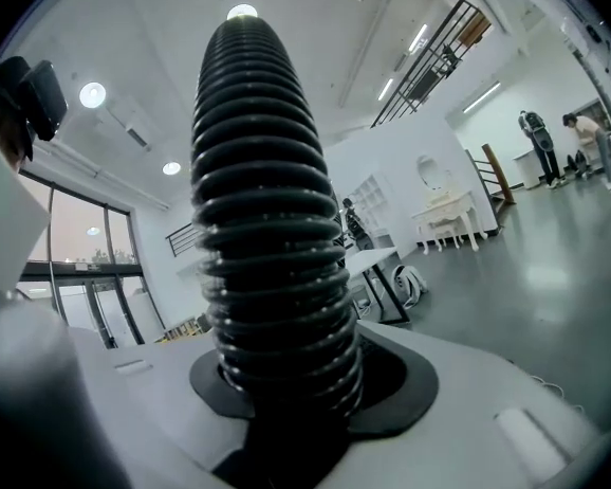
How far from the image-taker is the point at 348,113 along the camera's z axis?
18.178 ft

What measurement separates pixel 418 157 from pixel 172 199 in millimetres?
7436

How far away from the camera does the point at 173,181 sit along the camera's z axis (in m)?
4.499

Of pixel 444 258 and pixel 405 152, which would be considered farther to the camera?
pixel 405 152

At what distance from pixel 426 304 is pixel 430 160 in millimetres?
2251

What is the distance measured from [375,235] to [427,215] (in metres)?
1.540

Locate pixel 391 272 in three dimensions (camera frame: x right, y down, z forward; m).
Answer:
(1.566, 0.520, 2.675)

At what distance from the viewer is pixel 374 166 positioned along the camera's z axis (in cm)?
319.9

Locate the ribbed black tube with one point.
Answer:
(273, 229)

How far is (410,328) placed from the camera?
48.26 inches

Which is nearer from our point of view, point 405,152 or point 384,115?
point 405,152

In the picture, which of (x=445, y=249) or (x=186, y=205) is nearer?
(x=445, y=249)

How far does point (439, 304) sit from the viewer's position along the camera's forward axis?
1.258m

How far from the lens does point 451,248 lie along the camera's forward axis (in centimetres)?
207.5

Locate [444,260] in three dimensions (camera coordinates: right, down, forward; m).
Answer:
(2.066, 0.259, 1.912)

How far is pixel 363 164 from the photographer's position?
3501mm

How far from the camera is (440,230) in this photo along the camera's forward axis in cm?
213.1

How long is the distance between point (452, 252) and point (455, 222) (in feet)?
1.529
